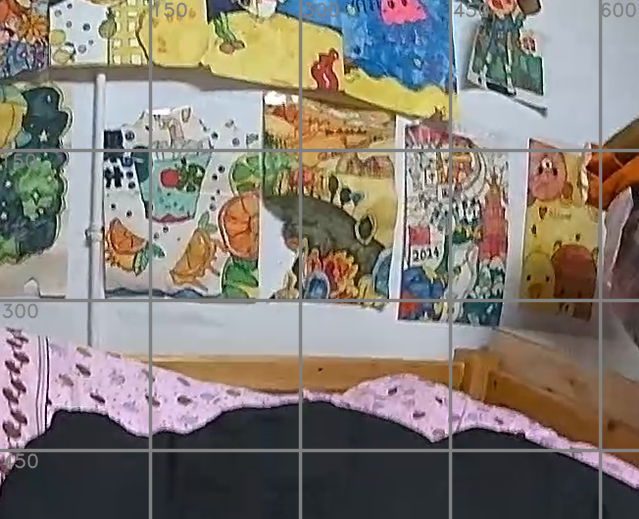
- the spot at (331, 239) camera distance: 43 inches
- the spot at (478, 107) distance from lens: 47 inches
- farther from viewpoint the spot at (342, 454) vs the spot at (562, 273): the spot at (562, 273)
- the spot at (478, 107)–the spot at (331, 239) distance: 17 inches
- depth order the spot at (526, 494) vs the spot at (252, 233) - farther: the spot at (252, 233)
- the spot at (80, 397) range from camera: 23 inches
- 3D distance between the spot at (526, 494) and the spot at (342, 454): 6 inches
